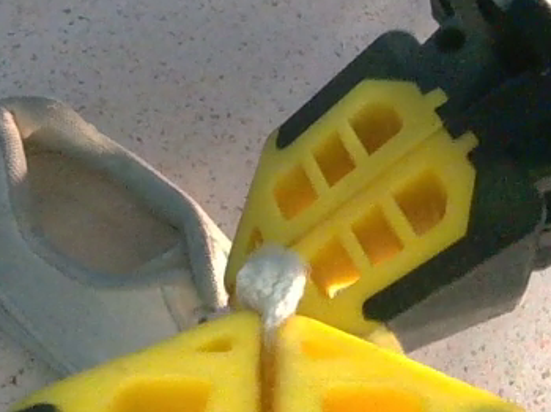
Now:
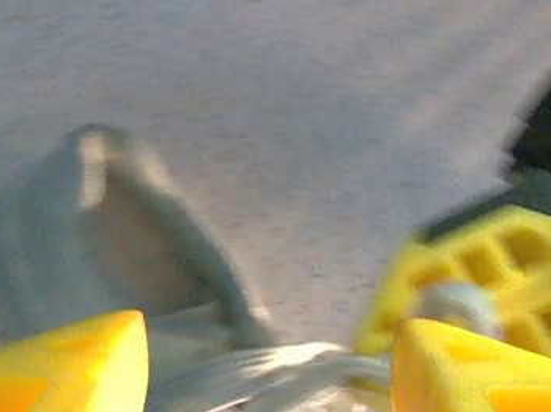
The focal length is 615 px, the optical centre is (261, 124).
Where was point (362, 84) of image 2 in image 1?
[362, 24]
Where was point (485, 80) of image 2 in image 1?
out of view
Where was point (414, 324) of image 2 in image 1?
on the gripper
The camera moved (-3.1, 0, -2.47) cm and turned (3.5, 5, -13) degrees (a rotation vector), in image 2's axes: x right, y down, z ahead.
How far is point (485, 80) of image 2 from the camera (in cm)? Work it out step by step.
In image 1: out of view, so can't triangulate
Estimated depth ≈ 51.7 cm
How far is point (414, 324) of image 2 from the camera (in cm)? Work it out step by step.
In image 1: it moves with the camera, so can't triangulate
Estimated depth ≈ 8.5 cm
